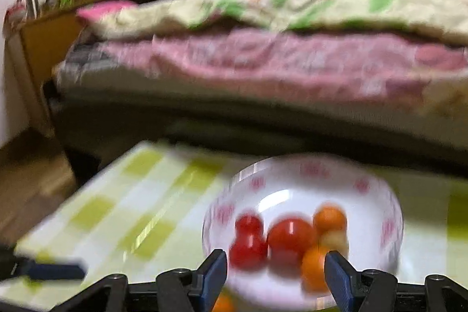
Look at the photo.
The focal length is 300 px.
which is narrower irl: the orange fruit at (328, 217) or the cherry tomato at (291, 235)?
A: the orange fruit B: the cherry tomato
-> A: the orange fruit
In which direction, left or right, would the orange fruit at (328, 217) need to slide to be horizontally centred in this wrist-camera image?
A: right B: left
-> B: left
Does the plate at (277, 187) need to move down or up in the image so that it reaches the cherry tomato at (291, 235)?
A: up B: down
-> B: down
